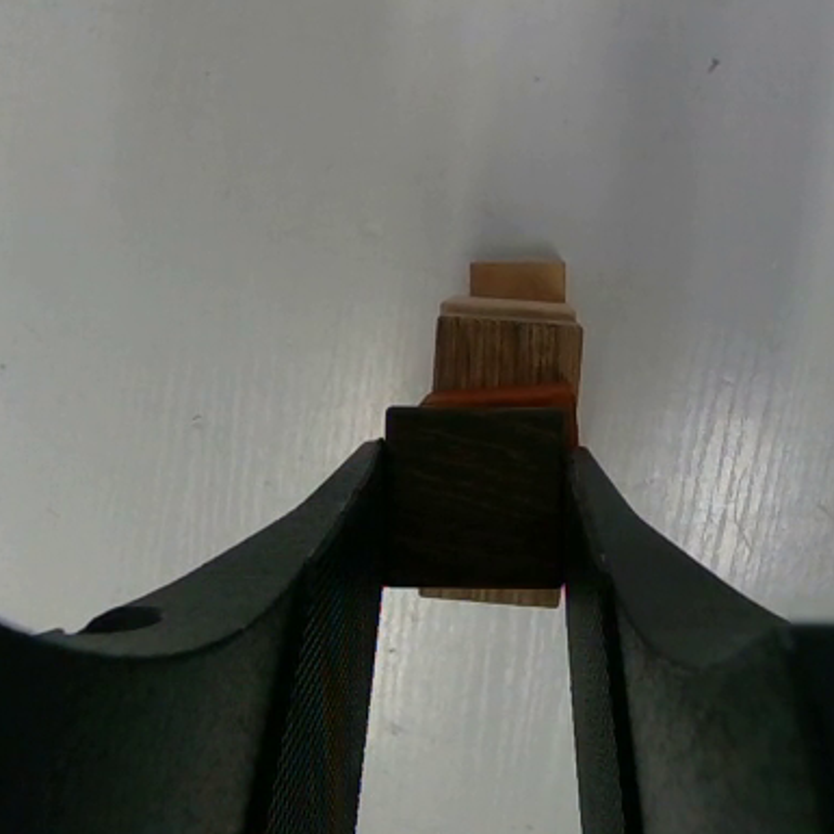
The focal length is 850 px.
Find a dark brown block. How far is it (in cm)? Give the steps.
Pixel: (475, 514)
Endpoints: (473, 591), (476, 411)
Span in the image = sqrt((476 - 473)**2 + (591 - 411)**2) = 180 px
Actual span ~ 2.9 cm
Depth = focal length * actual span / span in the image = 850 * 2.9 / 180 = 13.7 cm
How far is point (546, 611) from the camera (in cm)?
23.8
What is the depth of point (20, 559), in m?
0.240
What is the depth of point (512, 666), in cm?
24.0
